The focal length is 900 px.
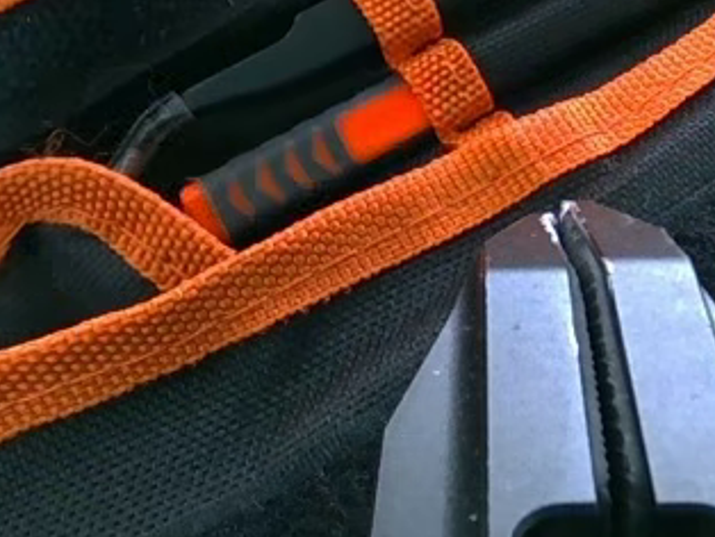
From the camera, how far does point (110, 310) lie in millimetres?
117

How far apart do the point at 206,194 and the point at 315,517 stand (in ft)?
0.151

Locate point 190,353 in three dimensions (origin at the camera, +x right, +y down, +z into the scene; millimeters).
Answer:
(-19, 9, 107)

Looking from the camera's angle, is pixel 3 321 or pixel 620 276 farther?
pixel 3 321

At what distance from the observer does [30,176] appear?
115 millimetres

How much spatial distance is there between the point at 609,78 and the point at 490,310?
2.45 inches

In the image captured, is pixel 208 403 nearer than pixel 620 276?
No

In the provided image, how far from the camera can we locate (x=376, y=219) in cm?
10.8

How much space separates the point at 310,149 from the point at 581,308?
60 mm

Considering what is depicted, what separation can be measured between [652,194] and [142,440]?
0.210ft

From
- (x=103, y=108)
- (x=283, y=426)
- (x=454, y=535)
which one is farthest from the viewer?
(x=103, y=108)

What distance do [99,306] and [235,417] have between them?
26 millimetres

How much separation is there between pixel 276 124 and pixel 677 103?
54 mm

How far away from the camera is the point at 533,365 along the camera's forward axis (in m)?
0.063

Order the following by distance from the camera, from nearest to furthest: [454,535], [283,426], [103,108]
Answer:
[454,535] < [283,426] < [103,108]

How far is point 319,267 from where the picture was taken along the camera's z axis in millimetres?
108

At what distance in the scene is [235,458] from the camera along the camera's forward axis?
101mm

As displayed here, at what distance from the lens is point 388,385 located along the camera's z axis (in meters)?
0.101

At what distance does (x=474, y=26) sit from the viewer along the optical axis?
0.400 ft

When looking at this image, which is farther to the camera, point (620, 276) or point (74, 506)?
point (74, 506)

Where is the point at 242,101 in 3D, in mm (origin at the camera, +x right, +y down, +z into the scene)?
(-15, -23, 124)

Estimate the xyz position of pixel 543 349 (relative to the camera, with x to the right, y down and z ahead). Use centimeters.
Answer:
(1.3, 0.6, 6.4)

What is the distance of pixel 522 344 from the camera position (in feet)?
0.213
